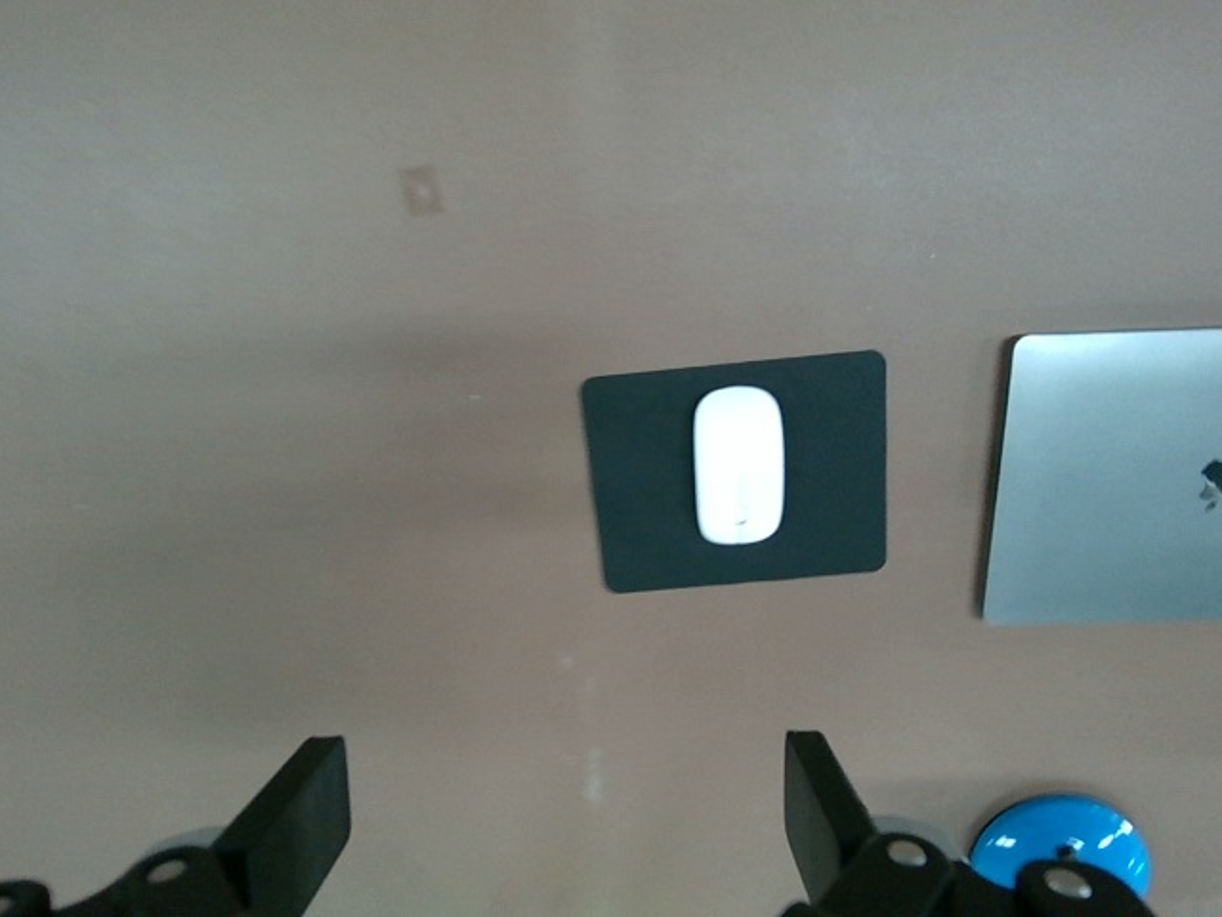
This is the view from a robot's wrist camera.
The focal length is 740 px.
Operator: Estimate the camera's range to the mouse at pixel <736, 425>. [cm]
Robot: approximately 50.0cm
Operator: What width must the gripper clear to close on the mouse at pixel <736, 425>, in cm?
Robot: approximately 6.1cm
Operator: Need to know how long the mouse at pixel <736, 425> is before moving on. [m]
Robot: approximately 0.111m
